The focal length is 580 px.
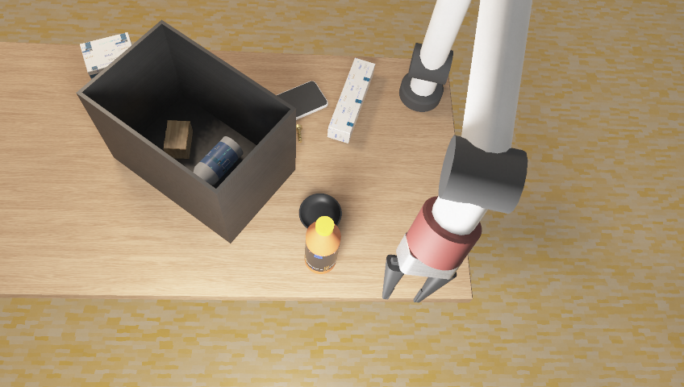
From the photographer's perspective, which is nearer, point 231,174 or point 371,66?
point 231,174

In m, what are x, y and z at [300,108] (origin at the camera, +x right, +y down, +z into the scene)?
(-0.088, -0.179, 1.217)

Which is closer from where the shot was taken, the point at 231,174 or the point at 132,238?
the point at 231,174

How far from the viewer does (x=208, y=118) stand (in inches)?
47.10

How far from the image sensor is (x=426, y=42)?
3.530 ft

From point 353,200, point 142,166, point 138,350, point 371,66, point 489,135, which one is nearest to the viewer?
point 489,135

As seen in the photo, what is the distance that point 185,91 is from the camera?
119.4 centimetres

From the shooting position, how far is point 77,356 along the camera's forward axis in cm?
158.5

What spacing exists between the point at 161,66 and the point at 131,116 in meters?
0.112

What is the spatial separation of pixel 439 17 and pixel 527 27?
0.404m

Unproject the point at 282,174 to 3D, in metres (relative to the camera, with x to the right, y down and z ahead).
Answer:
(-0.114, -0.036, 1.111)

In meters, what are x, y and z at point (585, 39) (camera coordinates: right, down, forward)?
(0.935, -0.589, 2.214)

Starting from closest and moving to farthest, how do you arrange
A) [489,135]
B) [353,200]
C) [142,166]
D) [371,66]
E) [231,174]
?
[489,135] < [231,174] < [142,166] < [353,200] < [371,66]

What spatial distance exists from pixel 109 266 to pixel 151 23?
1.307 m

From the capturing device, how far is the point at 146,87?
1091 mm

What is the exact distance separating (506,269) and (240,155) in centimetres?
101.3

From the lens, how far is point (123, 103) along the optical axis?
3.480 feet

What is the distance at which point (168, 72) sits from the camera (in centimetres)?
112.4

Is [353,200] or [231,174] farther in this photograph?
[353,200]

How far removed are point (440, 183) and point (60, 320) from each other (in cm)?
138.2

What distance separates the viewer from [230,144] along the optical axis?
1.117 metres

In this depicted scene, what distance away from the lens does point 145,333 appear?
162.6 centimetres

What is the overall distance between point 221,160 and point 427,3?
4.684 feet
